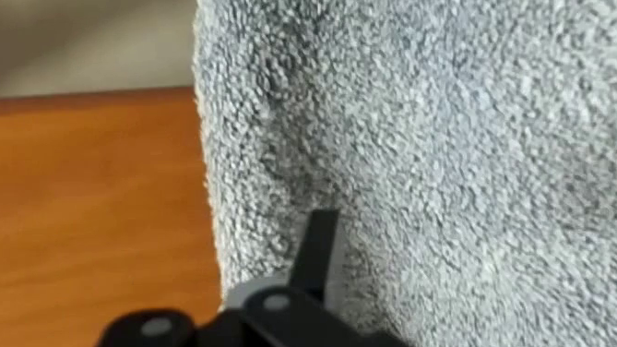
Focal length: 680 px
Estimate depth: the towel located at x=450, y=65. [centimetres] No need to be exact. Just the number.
20
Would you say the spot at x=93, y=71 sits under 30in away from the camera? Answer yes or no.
No
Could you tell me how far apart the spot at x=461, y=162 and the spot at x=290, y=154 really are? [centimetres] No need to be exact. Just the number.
6
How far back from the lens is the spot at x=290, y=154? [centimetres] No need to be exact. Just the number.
22
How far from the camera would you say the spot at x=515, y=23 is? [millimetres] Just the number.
189
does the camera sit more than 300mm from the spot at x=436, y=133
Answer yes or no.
No
